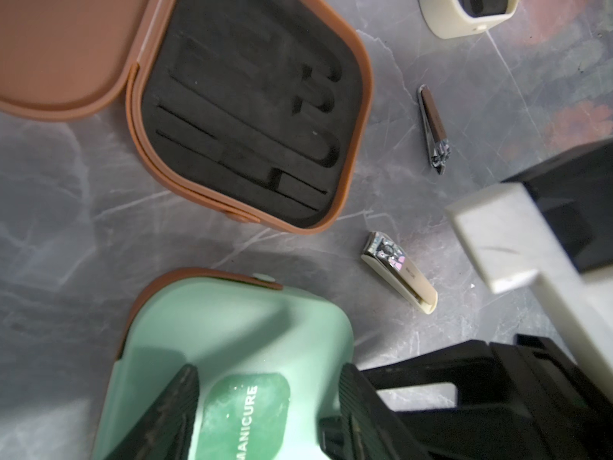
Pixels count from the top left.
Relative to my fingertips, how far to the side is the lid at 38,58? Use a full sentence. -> Compared with the fingertips, the lid at 38,58 sits off to the side by 0.068 m left.
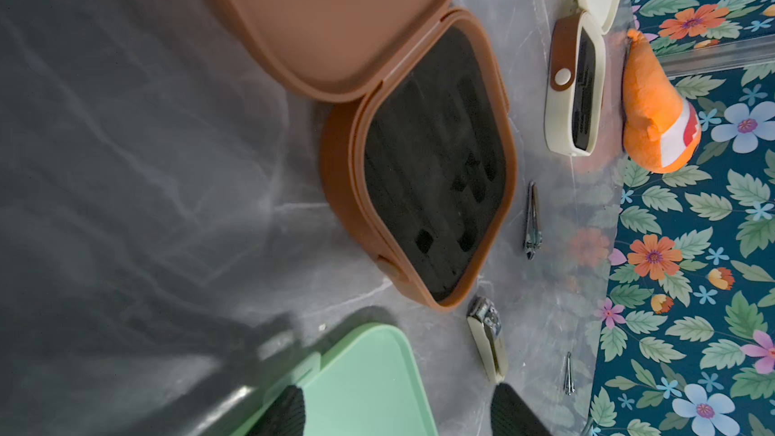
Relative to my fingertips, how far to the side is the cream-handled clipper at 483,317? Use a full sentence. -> Compared with the fingertips, the cream-handled clipper at 483,317 sits off to the side by 0.052 m right.
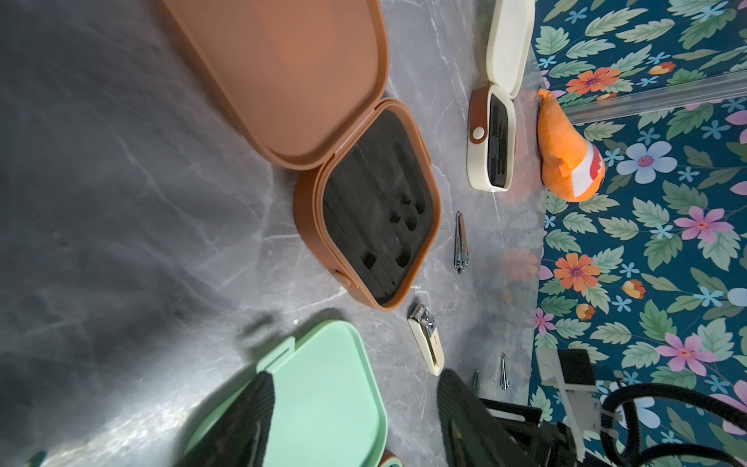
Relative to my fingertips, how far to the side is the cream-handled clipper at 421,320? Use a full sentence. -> Compared with the fingertips, the cream-handled clipper at 421,320 sits off to the side by 0.051 m right.
